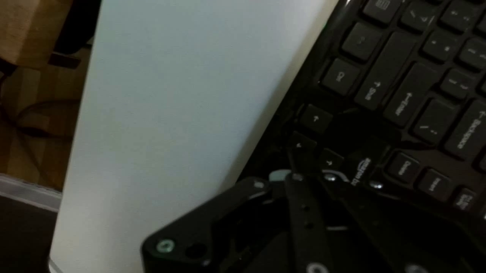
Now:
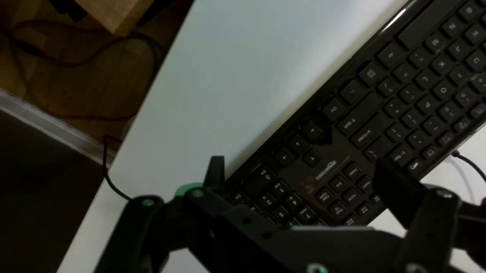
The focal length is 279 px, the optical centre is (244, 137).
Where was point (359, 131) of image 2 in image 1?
[393, 99]
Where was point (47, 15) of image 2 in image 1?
[46, 96]
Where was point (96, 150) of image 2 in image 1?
hidden
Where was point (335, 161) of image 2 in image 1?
[368, 159]
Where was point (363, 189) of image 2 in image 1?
[431, 193]
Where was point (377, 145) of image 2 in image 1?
[432, 113]
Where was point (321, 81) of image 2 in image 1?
[309, 43]
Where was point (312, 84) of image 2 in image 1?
[297, 52]
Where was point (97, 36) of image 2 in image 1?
hidden
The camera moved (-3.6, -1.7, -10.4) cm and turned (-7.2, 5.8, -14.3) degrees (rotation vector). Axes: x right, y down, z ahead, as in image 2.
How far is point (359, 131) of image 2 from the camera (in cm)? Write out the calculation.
Same point in image 1: (393, 99)
Lens distortion: small
Without the rotation = (393, 99) rotated by (7.2, -5.8, 14.3) degrees = (370, 99)
Parallax in y = 99 - 131 = -32 px
Pixels from centre = 99 - 137 = -38 px
Depth = (focal length * move down - pixels from centre * move ahead) / parallax = (279 * (-1.7) - (-38) * (-10.4)) / (-32) = (-474.3 - 395.2) / (-32) = -869.5 / (-32) = 27.2 cm
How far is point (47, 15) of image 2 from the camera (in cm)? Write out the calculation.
Same point in image 1: (46, 96)
Lens distortion: small
Without the rotation = (46, 96) rotated by (7.2, -5.8, 14.3) degrees = (14, -4)
Parallax in x = 14 - 47 = -33 px
Pixels from centre = 14 - 244 = -230 px
Depth = (focal length * move right - pixels from centre * move ahead) / parallax = (279 * (-3.6) - (-230) * (-10.4)) / (-33) = (-1004.4 - 2392) / (-33) = -3396.4 / (-33) = 102.9 cm
